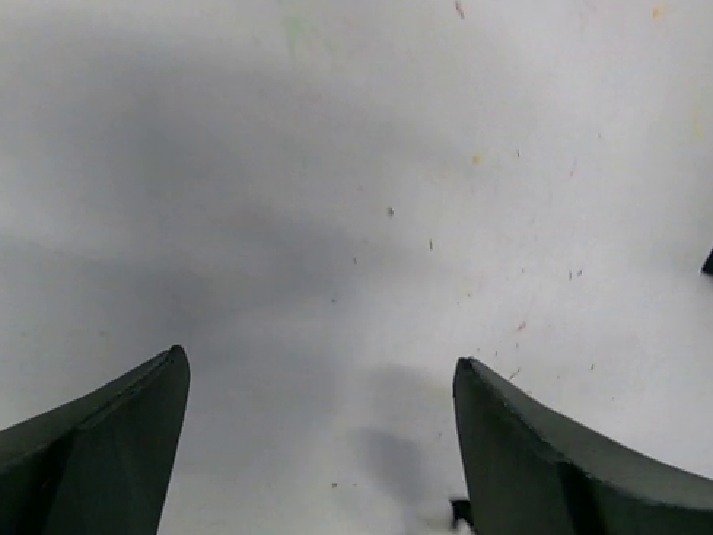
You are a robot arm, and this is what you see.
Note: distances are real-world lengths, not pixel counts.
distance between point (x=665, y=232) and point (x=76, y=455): 0.31 meters
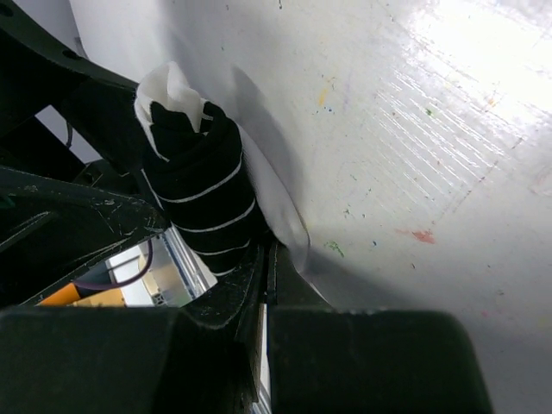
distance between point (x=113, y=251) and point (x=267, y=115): 0.08 meters
